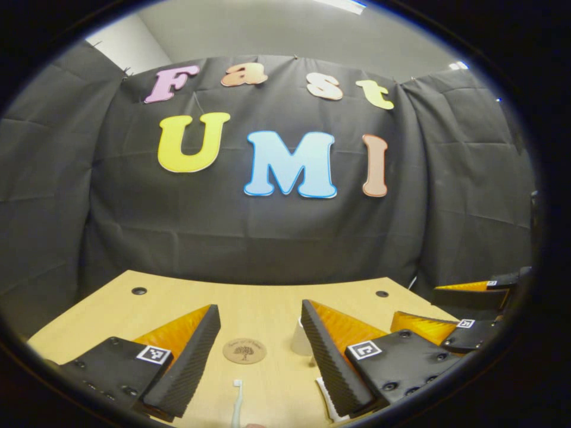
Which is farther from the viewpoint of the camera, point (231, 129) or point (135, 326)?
point (231, 129)

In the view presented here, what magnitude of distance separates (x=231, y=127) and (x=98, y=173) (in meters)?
0.812

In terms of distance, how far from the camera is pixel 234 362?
27.6 centimetres

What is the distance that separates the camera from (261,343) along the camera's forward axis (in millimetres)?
357

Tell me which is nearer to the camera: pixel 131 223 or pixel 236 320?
pixel 236 320

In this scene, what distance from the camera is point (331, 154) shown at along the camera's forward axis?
0.861 meters

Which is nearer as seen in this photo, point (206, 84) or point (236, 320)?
point (236, 320)

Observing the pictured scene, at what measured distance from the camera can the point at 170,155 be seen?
2.405 ft

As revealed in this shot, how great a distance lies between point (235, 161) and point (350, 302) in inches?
31.65

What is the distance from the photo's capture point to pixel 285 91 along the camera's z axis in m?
0.820

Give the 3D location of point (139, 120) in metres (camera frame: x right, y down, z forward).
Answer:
(-0.772, -0.613, 0.697)

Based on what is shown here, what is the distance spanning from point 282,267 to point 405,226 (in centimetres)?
74.6

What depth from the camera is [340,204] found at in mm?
875

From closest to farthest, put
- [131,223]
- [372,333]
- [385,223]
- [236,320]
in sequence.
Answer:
[372,333], [236,320], [131,223], [385,223]

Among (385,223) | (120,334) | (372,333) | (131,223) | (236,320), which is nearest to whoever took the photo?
(372,333)

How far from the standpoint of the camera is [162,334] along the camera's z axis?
7.3 centimetres

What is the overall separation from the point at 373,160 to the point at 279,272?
0.776 meters

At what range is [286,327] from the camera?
44.9 centimetres

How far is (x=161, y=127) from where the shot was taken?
0.724 m

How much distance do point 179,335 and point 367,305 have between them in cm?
68.0

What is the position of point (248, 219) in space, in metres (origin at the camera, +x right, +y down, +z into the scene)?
(-0.159, 0.027, 0.809)

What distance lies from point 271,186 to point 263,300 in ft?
1.708

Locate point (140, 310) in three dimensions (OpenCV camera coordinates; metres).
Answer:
(-0.419, 0.329, 0.373)
